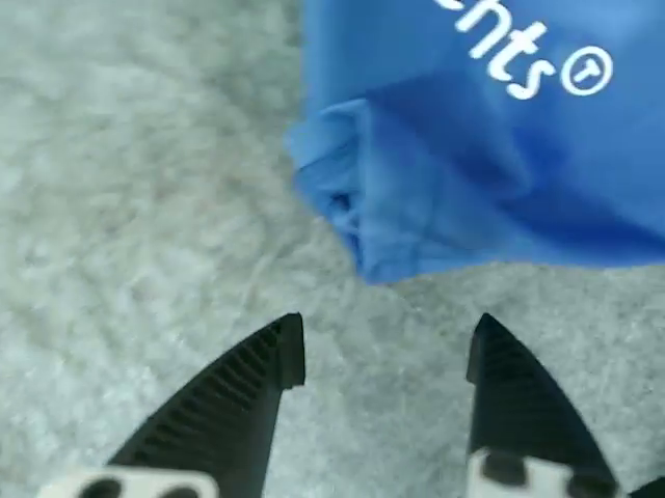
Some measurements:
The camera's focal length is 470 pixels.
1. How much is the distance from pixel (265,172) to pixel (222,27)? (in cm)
Best guess: 4.7 cm.
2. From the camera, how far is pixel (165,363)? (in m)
Maybe 0.192 m.
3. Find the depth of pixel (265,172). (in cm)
Depth: 16.4 cm.
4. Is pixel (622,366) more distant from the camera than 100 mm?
yes
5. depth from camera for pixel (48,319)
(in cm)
About 18.4 cm from the camera.
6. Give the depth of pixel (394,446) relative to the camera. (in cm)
Approximately 21.0 cm.
